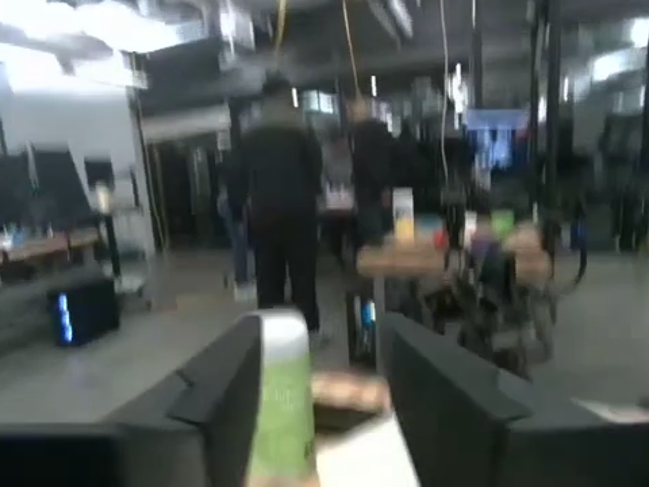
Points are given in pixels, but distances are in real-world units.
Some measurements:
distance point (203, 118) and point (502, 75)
3.17 meters
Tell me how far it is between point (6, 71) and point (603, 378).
5.06 meters
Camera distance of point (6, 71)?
3.80 meters
